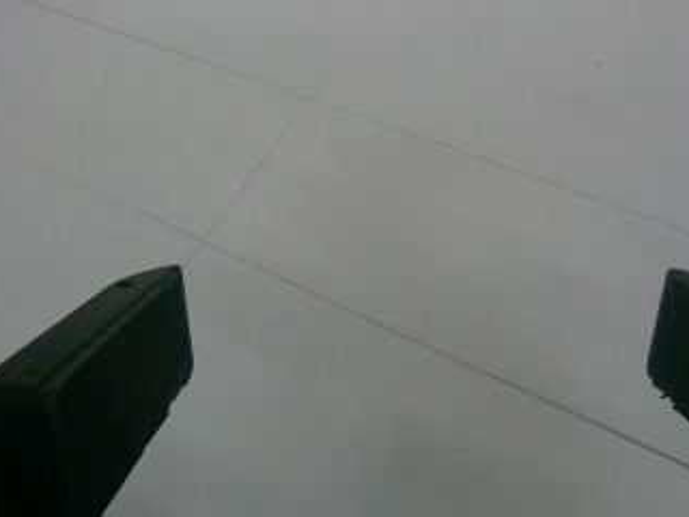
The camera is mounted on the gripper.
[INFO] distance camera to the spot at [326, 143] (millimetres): 229
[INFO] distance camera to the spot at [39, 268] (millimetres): 213
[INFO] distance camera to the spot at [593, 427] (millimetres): 161
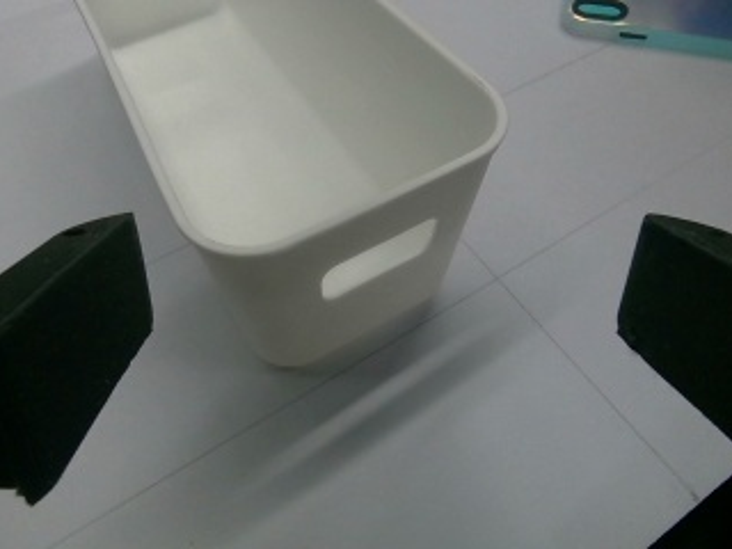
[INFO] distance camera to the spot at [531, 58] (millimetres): 305
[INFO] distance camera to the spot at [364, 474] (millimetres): 180
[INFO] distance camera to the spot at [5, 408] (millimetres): 59
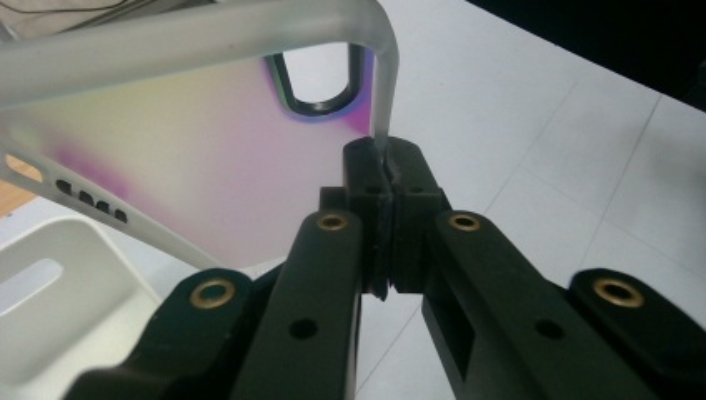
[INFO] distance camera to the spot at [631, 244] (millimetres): 336
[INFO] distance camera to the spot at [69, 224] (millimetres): 192
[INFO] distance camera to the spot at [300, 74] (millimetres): 416
